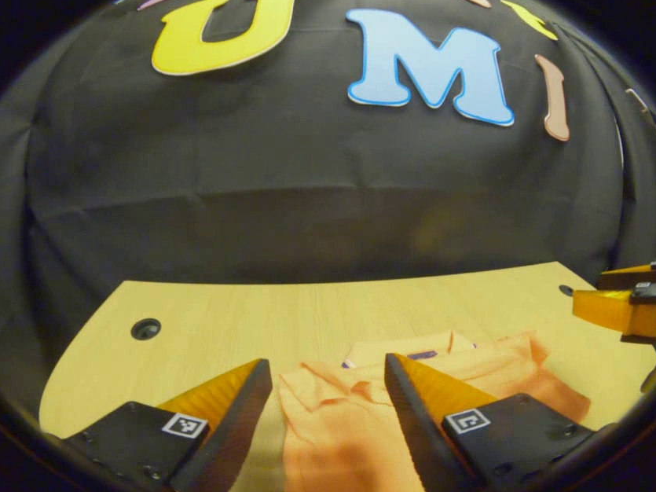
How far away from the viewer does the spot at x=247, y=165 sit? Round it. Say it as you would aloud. forty-three centimetres
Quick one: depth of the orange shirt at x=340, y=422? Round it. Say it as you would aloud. twenty-one centimetres
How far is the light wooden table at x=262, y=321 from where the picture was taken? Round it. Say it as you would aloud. thirty-eight centimetres
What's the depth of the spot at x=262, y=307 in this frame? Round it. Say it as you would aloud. forty-one centimetres
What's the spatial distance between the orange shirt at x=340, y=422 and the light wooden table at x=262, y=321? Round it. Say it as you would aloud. twenty-two centimetres
